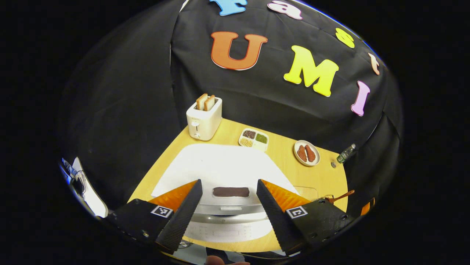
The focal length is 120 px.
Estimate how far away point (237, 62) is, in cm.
53.5
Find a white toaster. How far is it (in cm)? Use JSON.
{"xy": [204, 120], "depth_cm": 45.0}
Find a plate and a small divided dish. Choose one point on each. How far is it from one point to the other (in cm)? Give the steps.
Plate: pixel (301, 142), depth: about 60.7 cm
Small divided dish: pixel (253, 139), depth: about 56.3 cm
Gap across the image: about 29.8 cm
Depth gap = 60.7 - 56.3 = 4.4 cm
Straight-line distance = sqrt(gap across the image^2 + depth gap^2) = sqrt(29.8^2 + 4.4^2) = 30.1 cm
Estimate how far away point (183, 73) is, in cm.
59.5
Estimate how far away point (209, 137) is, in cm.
51.8
